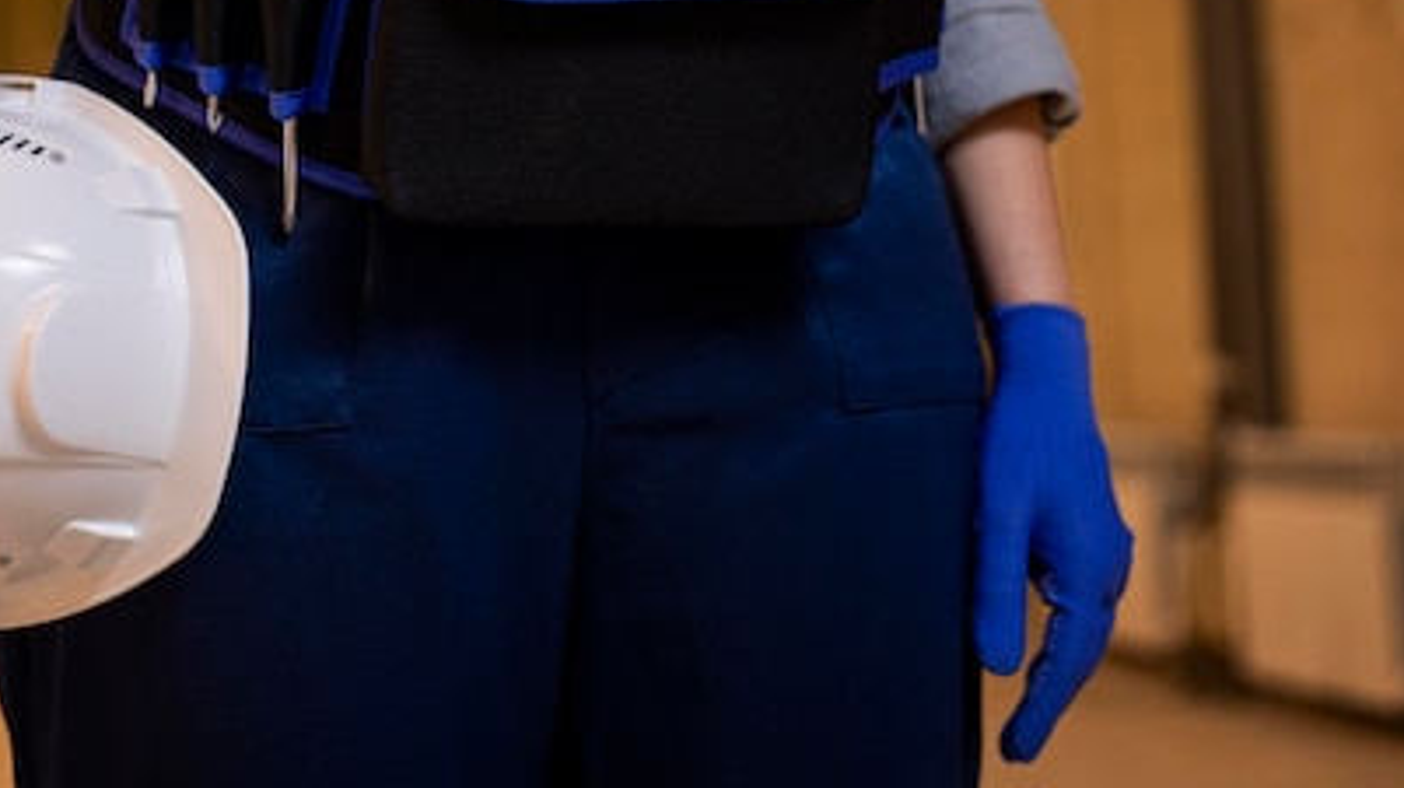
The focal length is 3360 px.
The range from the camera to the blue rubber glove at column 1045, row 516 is 1321mm.
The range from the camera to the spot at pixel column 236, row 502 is 1196mm.
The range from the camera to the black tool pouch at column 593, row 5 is 1184mm.
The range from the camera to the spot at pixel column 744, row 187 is 1200mm.
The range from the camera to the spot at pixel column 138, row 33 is 1251mm.
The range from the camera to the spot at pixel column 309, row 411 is 1199mm.
